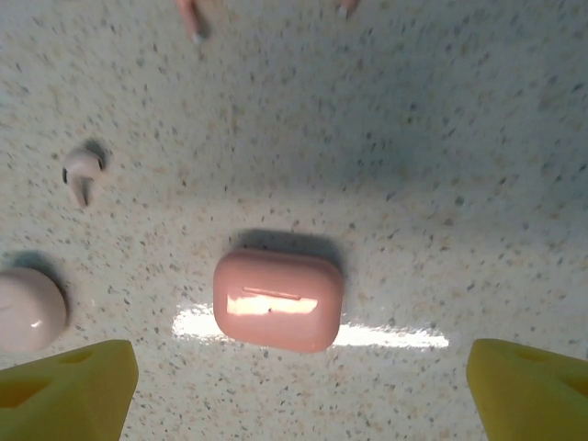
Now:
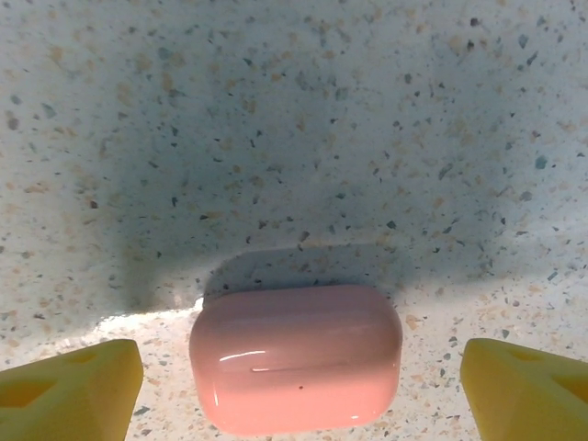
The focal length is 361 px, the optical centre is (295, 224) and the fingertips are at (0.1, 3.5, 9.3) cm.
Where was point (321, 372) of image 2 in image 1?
[282, 301]
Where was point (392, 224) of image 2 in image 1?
[352, 225]
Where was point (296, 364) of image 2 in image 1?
[268, 291]
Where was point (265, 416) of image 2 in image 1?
[246, 325]
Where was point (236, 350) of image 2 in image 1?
[237, 275]
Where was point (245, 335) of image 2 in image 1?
[244, 269]
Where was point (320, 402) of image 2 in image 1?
[279, 325]
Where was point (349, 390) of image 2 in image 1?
[299, 322]
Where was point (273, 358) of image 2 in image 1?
[257, 286]
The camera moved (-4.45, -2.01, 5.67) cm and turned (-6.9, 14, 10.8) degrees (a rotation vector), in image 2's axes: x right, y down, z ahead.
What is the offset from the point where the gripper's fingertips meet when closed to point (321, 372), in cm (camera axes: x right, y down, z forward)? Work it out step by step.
In image 1: (282, 301)
Lens distortion: small
Corrected for the turn = (282, 301) rotated by (6.9, -14, -10.8) degrees = (204, 268)
Disparity in x = 204 - 321 = -117 px
Pixels from centre = 204 - 295 = -91 px
Depth = (focal length * move right - pixels from centre * move ahead) / disparity = (361 * (-4.45) - (-91) * 5.67) / (-117) = (-1606.45 - (-515.97)) / (-117) = -1090.48 / (-117) = 9.3 cm
Right of the camera = (x - centre x) * depth / focal length = (321 - 295) * 9.3 / 361 = 0.7 cm
Down from the camera = (y - centre y) * depth / focal length = (372 - 224) * 9.3 / 361 = 3.8 cm
Offset = (right, down, depth) - fingertips = (0.7, 3.8, 9.3) - (0.1, 3.5, 9.3) = (0.6, 0.3, 0.0) cm
Between the fingers? yes
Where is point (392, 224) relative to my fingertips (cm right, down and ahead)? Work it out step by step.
In image 1: (352, 225)
Lens distortion: small
Corrected for the turn = (352, 225) rotated by (6.9, -14, -10.8) degrees = (259, 179)
Disparity in x = 259 - 392 = -133 px
Pixels from centre = 259 - 295 = -36 px
Depth = (focal length * move right - pixels from centre * move ahead) / disparity = (361 * (-4.45) - (-36) * 5.67) / (-133) = (-1606.45 - (-204.12)) / (-133) = -1402.33 / (-133) = 10.5 cm
Right of the camera = (x - centre x) * depth / focal length = (392 - 295) * 10.5 / 361 = 2.8 cm
Down from the camera = (y - centre y) * depth / focal length = (224 - 224) * 10.5 / 361 = 0.0 cm
Offset = (right, down, depth) - fingertips = (2.8, 0.0, 10.5) - (0.1, 3.5, 9.3) = (2.7, -3.5, 1.2) cm
Between the fingers? no
